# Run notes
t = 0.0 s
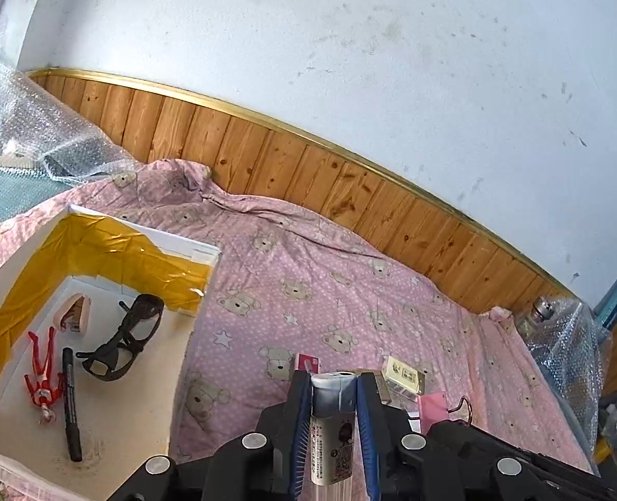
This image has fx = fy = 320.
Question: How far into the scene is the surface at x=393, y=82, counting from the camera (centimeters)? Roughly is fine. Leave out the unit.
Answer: 60

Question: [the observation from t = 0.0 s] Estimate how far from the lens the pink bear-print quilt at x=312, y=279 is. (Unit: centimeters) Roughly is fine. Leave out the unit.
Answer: 62

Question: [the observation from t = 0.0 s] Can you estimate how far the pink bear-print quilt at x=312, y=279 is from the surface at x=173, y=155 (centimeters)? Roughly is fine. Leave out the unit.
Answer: 45

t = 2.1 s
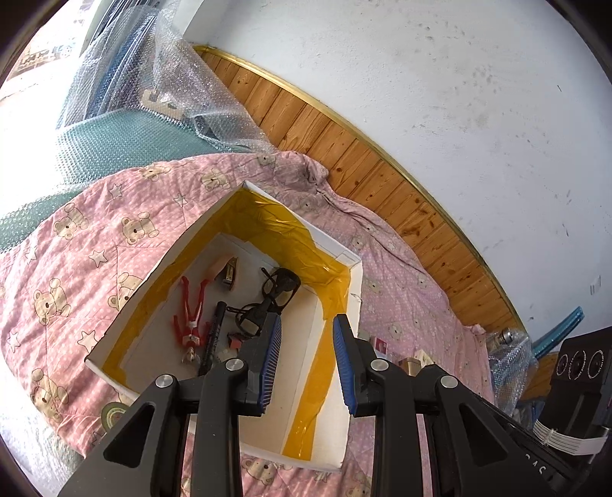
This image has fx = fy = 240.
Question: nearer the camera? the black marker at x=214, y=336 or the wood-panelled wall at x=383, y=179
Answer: black marker

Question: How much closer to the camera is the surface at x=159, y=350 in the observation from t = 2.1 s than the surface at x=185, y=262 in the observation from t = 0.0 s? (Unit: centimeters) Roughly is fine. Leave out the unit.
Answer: 15

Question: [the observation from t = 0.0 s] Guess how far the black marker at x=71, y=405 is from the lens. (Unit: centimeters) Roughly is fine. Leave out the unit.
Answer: 23

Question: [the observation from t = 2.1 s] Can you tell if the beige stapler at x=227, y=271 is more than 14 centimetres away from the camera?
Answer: yes

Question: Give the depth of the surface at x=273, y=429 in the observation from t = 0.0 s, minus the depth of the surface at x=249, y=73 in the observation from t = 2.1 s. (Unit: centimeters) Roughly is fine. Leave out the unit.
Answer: -48

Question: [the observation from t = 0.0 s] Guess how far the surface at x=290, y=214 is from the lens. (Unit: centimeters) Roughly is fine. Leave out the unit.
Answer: 72

